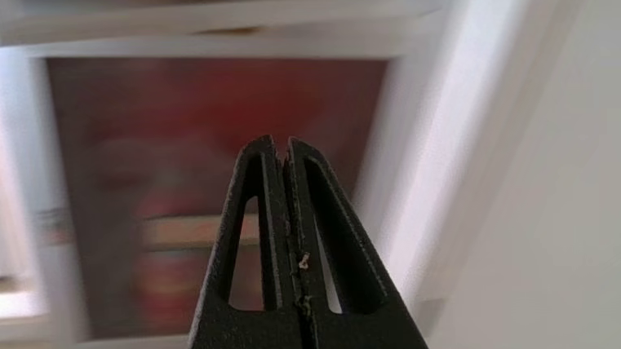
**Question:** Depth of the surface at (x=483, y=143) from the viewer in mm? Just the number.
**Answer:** 800

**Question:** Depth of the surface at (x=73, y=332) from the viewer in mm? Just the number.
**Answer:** 1076

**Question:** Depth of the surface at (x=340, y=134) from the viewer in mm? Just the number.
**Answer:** 936

